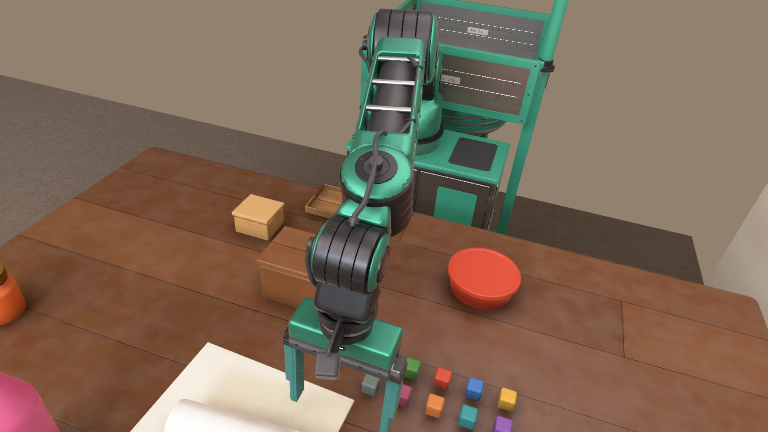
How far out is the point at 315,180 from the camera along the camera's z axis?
2.586m

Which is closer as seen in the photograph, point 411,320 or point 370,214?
point 370,214

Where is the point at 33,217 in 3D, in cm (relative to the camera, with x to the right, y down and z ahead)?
(-150.8, 0.6, 220.1)

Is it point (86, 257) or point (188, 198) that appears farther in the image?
point (188, 198)

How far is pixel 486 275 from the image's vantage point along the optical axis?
0.941 metres

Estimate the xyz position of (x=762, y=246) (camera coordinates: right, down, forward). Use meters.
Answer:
(1.006, 0.081, 1.359)

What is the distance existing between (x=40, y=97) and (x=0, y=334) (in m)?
2.883

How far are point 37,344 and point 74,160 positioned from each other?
82.80 inches

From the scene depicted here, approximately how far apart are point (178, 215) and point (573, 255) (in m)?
0.840

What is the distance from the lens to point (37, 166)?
8.251ft

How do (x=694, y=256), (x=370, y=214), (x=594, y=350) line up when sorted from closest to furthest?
1. (x=370, y=214)
2. (x=594, y=350)
3. (x=694, y=256)

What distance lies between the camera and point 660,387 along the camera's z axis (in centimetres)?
82.0

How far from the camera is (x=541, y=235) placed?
92.42 inches

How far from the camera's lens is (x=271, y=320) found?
87.6 cm

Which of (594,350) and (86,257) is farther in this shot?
(86,257)

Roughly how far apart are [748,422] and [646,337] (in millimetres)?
184

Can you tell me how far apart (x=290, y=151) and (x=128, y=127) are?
0.948 m

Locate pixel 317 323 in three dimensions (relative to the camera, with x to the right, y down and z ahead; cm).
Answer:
(-7.8, 12.6, 59.9)

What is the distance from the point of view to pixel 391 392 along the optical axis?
626 millimetres

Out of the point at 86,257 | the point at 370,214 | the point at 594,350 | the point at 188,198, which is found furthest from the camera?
the point at 188,198

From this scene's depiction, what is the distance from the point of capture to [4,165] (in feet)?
8.209

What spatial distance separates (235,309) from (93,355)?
222 millimetres

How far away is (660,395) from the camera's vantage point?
808 mm
